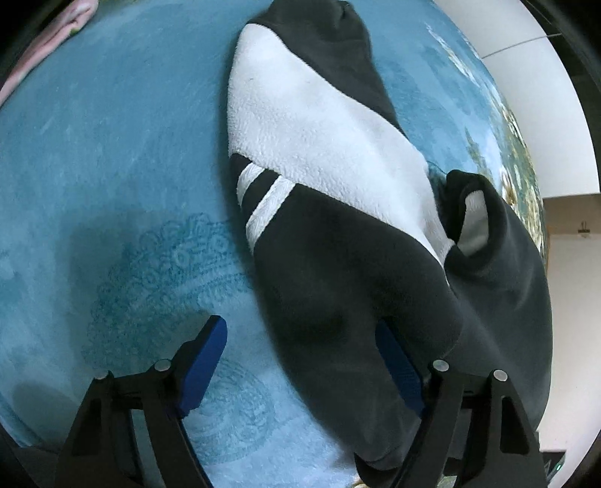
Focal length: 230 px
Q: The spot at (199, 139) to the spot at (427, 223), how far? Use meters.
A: 0.195 m
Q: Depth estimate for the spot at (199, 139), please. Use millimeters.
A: 131 mm
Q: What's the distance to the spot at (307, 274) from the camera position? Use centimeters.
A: 13.2 cm
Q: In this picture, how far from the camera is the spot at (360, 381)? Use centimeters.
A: 14.3 cm
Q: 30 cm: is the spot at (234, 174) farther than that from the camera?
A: No
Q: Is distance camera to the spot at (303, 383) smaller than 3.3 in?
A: No
